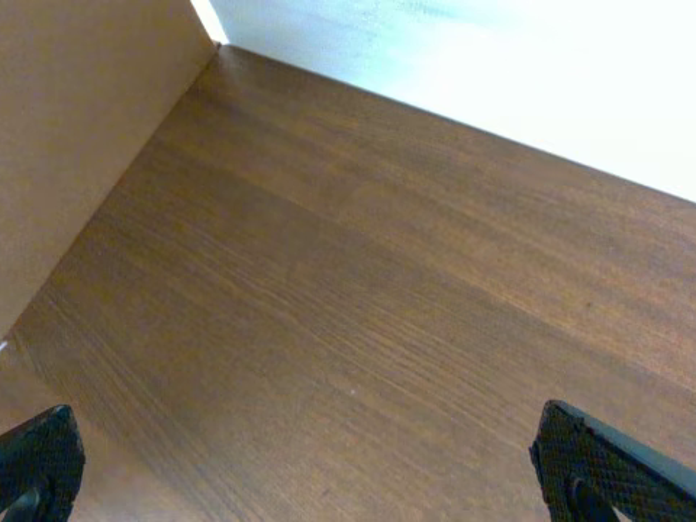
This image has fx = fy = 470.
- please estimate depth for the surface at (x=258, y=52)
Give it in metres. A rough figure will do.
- 0.57 m
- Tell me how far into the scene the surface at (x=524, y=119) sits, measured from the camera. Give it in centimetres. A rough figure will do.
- 44 cm
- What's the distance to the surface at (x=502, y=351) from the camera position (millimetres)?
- 393 mm
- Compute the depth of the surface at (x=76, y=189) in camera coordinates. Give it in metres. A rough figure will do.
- 0.48 m
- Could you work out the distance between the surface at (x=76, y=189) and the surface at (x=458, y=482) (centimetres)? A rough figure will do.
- 46 cm
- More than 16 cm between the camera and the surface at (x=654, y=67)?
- yes
